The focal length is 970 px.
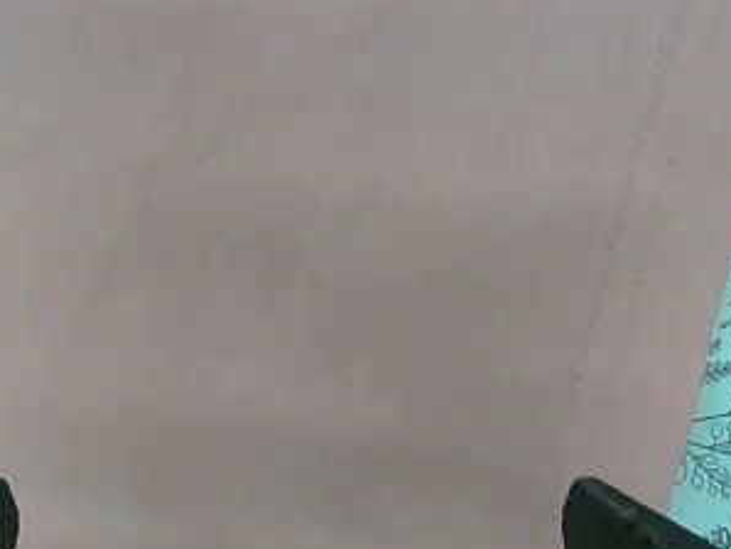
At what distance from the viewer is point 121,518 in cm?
20.7

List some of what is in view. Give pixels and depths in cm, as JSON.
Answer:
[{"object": "cloth", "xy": [248, 270], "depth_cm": 20.3}]

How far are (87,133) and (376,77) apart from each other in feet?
0.201

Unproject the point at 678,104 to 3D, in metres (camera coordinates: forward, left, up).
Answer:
(0.199, -0.061, 0.033)

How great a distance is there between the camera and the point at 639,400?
0.662 feet

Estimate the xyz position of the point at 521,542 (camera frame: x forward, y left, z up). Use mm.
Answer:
(204, -33, -57)

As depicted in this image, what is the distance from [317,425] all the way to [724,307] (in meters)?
0.087

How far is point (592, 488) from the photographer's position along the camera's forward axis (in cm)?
14.0

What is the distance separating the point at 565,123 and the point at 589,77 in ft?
0.033

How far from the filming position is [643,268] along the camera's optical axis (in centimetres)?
20.0

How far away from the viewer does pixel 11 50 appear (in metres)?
0.203

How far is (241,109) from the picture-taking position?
0.202 meters

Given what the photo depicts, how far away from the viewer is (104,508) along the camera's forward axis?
0.678ft

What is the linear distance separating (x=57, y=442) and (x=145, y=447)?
20mm

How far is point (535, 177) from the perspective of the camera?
0.200 meters
